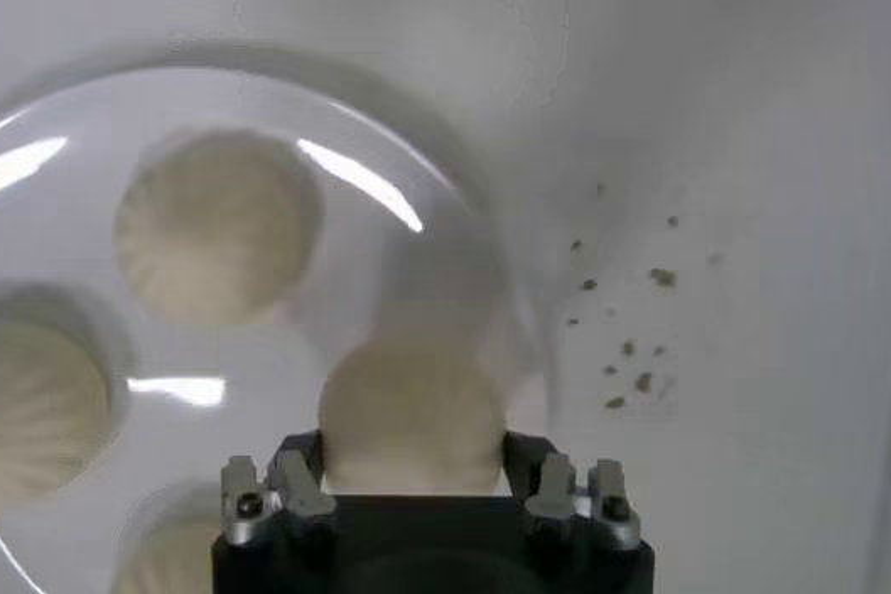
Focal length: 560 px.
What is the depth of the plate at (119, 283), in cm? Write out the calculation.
Real size ≈ 19.1 cm
Opposite edges: (43, 100), (210, 498)
Size in the image = √((210 - 43)² + (498 - 100)²) = 432 px
Depth = focal length · real size / size in the image = 560 · 19.1 / 432 = 24.8 cm
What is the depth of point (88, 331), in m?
0.258
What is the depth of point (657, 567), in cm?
30.9
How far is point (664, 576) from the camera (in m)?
0.310
